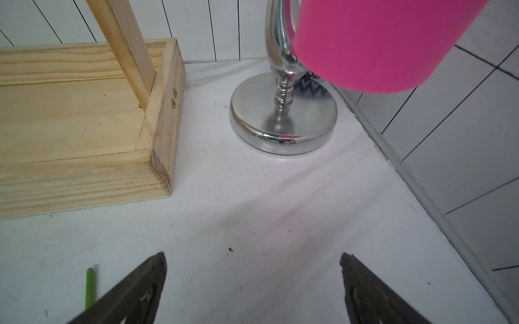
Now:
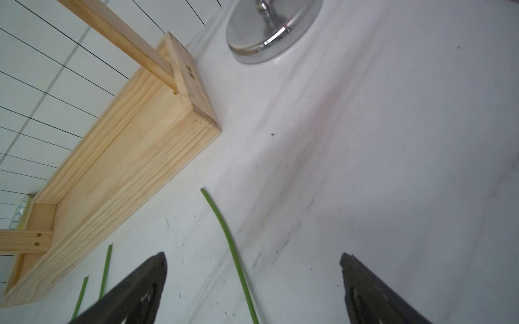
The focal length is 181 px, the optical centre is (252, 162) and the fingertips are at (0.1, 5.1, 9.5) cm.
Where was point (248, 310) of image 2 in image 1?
out of view
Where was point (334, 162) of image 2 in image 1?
out of view
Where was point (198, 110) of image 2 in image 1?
[154, 162]
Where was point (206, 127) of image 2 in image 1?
[152, 184]
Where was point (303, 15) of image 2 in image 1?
[311, 139]
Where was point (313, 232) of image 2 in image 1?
out of view
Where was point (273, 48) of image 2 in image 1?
[271, 144]
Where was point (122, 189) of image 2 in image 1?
out of view
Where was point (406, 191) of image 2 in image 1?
out of view
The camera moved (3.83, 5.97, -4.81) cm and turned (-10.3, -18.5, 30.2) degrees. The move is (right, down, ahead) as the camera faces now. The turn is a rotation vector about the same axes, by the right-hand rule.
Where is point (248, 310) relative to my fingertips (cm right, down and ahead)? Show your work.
Match in image 1: out of view, so can't triangulate
Depth by eye ≈ 16.1 cm
Right of the camera ≈ -0.3 cm
Down from the camera ≈ 12.3 cm
From the fingertips = (right, down, depth) - fingertips = (-0.3, 12.3, 16.1) - (0.1, 5.1, 9.5) = (-0.4, 7.2, 6.6) cm
Would the fingertips close on that exact spot? no
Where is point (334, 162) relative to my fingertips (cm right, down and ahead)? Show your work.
Match in image 1: out of view, so can't triangulate
Depth by eye ≈ 16.4 cm
Right of the camera = (x - centre x) · depth / focal length = (334 - 252) · 16.4 / 181 = 7.4 cm
Down from the camera = (y - centre y) · depth / focal length = (162 - 162) · 16.4 / 181 = 0.0 cm
From the fingertips = (right, down, depth) - fingertips = (7.4, 0.0, 16.4) - (0.1, 5.1, 9.5) = (7.3, -5.1, 6.9) cm
Would the fingertips close on that exact spot? no
